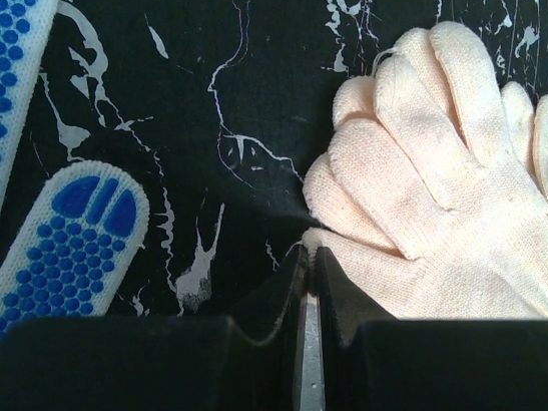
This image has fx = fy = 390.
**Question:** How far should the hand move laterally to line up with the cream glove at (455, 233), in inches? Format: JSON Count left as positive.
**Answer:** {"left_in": -2.5}

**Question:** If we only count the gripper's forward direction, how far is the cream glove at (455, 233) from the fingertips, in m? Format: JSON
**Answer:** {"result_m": 0.021}

